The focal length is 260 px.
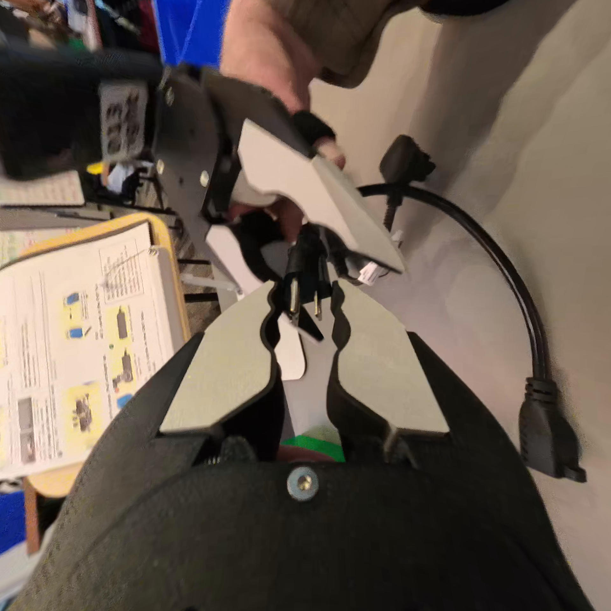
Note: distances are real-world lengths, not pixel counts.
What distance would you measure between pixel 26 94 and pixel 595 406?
340 mm

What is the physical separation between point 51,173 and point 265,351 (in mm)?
125

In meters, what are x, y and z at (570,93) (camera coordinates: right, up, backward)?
(0.178, 0.142, -0.172)

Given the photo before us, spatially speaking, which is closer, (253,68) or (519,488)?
(519,488)

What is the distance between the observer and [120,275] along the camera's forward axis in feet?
1.14

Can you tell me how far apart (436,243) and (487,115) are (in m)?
0.10

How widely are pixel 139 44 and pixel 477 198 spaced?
3699mm

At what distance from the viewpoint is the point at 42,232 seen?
1.20 meters

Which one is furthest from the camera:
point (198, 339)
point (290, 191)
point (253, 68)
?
point (253, 68)

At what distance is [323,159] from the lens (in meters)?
0.11

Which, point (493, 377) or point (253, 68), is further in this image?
point (493, 377)

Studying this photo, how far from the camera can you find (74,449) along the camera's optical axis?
31.6 centimetres

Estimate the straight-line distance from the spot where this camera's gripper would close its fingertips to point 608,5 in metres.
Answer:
0.25

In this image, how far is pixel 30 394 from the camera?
0.33m

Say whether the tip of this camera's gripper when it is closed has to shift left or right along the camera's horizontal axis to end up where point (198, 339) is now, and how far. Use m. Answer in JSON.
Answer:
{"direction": "left", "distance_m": 0.037}

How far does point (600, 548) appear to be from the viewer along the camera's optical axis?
18.0cm

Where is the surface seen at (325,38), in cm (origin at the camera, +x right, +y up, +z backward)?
(1.3, 16.6, -16.0)

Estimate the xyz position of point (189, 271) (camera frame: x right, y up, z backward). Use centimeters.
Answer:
(-128.1, 37.0, -282.4)

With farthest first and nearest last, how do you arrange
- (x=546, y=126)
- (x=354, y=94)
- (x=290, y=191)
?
(x=354, y=94)
(x=546, y=126)
(x=290, y=191)

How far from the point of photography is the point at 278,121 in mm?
112

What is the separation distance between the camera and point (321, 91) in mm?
327

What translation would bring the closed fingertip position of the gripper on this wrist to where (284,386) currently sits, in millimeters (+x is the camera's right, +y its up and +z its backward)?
(-38, -152, -305)

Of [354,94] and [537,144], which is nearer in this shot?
[537,144]

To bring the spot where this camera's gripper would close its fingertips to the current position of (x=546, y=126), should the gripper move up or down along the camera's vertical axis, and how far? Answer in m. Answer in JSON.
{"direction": "up", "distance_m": 0.116}

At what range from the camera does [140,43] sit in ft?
8.03

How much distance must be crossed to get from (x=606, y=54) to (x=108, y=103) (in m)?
0.29

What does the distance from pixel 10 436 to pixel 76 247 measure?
26.0cm
